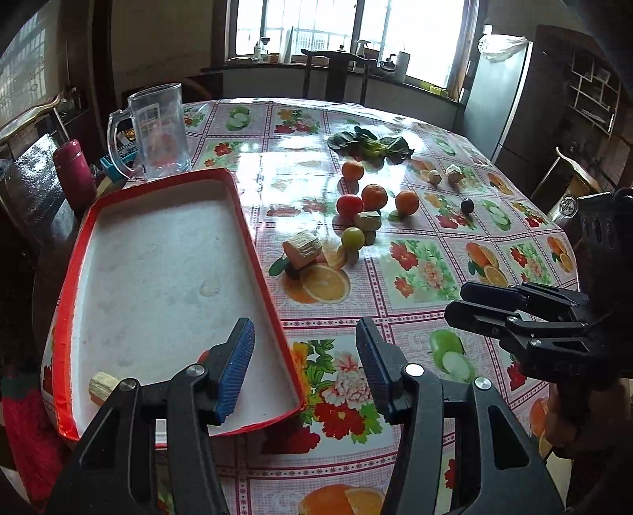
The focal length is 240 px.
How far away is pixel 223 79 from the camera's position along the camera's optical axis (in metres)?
1.217

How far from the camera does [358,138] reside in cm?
42.3

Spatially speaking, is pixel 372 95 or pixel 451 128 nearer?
pixel 372 95

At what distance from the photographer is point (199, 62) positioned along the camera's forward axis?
110.0 cm

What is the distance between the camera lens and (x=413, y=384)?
6.9 cm

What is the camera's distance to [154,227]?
0.255 m

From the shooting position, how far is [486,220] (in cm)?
34.8

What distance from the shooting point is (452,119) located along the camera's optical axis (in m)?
1.412

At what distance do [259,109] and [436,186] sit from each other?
1.314ft

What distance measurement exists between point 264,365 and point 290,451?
70 millimetres

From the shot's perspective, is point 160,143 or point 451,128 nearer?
point 160,143

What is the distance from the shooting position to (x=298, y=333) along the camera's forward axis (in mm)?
196

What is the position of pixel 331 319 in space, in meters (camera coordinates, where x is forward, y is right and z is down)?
(0.207, 0.023, 0.051)

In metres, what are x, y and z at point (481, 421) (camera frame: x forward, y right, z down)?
(0.046, 0.053, 0.048)

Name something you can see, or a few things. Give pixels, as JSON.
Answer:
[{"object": "tan block", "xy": [103, 386]}]

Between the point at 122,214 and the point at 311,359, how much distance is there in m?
0.299

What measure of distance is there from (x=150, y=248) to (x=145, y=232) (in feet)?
0.100

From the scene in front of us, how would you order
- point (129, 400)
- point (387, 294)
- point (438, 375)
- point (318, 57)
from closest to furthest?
point (129, 400) → point (438, 375) → point (387, 294) → point (318, 57)
